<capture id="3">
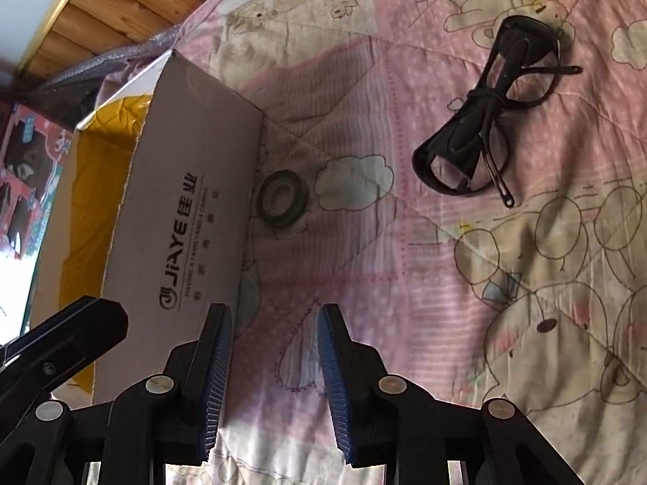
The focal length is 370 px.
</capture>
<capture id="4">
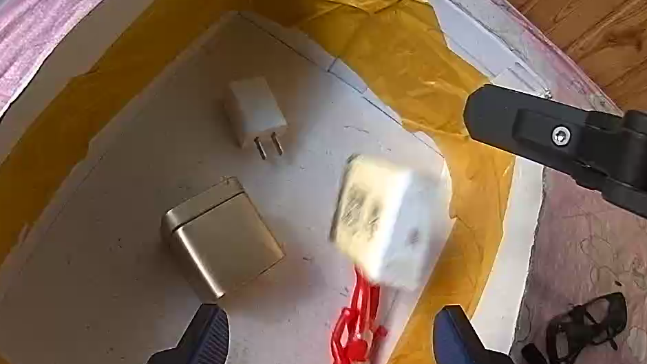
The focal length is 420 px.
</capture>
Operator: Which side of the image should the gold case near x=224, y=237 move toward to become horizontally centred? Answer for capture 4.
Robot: right
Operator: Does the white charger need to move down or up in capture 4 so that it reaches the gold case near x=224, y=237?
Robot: down
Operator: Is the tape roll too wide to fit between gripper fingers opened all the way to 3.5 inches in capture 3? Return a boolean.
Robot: false
